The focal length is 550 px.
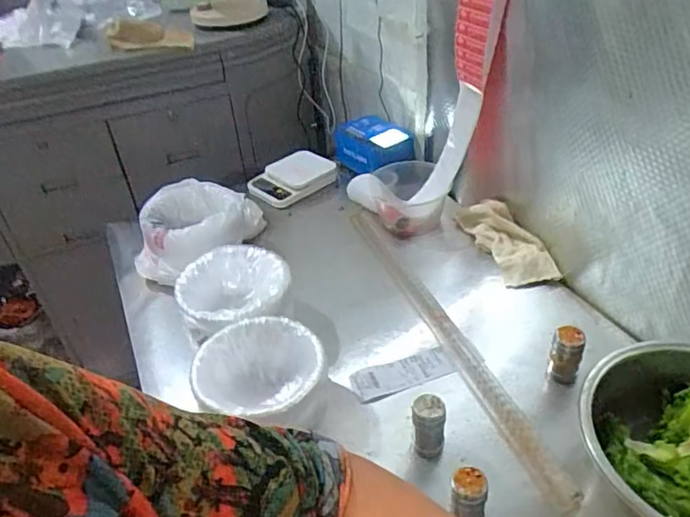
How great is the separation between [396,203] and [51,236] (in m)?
1.029

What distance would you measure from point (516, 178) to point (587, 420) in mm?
527

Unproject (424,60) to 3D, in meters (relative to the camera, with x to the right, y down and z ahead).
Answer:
(0.185, -0.463, 1.275)

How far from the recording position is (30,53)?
1.569m

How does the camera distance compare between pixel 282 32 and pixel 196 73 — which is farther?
pixel 282 32

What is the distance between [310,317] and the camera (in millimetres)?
1011

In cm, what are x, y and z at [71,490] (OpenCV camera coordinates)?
(-11.3, 9.6, 22.6)

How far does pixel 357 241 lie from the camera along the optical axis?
3.783 ft

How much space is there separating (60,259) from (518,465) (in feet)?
4.500

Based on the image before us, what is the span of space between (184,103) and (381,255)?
79.5 cm

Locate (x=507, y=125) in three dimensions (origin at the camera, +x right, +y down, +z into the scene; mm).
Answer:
(304, -250, 1022)

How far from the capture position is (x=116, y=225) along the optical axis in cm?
130.7

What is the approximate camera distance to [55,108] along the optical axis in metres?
1.516

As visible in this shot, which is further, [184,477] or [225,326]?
[225,326]

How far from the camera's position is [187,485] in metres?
0.276

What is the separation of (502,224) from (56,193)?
1241 millimetres

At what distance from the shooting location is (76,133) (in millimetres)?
1537

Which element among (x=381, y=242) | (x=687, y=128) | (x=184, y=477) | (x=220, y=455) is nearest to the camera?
(x=184, y=477)

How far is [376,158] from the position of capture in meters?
1.374

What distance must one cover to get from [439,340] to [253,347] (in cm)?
29.1

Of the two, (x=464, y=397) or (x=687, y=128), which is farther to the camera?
(x=464, y=397)

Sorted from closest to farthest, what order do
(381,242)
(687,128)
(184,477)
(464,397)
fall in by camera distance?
(184,477), (687,128), (464,397), (381,242)

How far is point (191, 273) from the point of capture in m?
0.922
